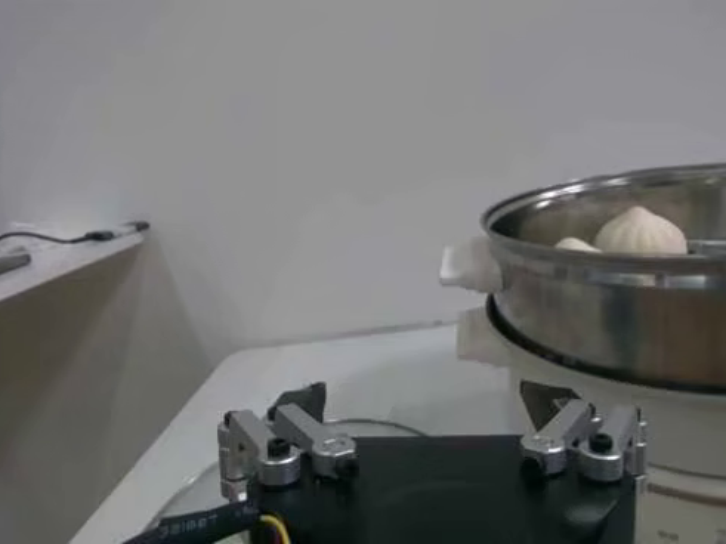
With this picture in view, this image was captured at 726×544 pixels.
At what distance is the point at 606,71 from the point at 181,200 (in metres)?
0.607

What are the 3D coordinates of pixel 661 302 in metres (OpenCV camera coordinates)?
(0.145, 0.015, 0.225)

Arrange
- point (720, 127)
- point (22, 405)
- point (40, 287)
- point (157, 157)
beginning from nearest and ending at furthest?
1. point (720, 127)
2. point (157, 157)
3. point (40, 287)
4. point (22, 405)

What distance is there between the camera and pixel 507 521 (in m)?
0.130

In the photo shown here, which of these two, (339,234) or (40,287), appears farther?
(40,287)

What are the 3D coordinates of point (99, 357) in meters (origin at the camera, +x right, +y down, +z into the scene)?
(-0.425, 0.138, 0.815)

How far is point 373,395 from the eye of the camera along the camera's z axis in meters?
0.575

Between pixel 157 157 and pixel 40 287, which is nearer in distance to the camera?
pixel 157 157

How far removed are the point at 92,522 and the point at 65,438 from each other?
49.8 centimetres

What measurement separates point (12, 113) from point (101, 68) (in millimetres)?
151

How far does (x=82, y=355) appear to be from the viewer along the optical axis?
2.683 ft

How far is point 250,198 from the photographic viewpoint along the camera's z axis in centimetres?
71.1

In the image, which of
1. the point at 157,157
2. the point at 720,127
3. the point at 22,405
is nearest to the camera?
the point at 720,127

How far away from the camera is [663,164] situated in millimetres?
622

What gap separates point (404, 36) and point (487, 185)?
0.221m

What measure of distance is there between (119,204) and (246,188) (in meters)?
0.194

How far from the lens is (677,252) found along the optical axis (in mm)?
383

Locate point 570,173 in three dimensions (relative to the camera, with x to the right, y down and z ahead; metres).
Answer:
(0.283, -0.134, 0.643)

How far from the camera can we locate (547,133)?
0.631 metres

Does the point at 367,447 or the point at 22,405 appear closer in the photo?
the point at 367,447

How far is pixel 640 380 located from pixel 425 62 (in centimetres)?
50.7

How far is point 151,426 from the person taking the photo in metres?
0.844

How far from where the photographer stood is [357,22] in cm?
62.3
